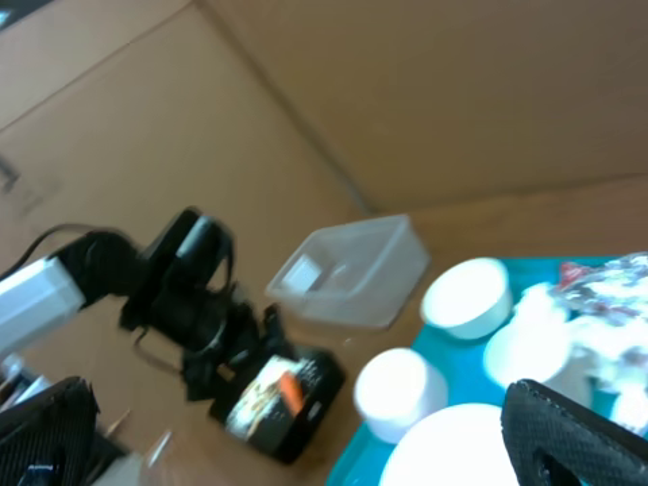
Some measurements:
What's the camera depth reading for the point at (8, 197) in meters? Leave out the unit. 0.760
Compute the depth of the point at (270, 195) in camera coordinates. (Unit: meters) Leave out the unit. 1.021
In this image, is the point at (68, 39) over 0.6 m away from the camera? Yes.
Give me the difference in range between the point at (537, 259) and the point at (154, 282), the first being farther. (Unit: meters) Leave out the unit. 0.189
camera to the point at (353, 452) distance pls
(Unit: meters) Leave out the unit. 0.557
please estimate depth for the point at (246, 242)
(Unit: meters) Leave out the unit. 0.994
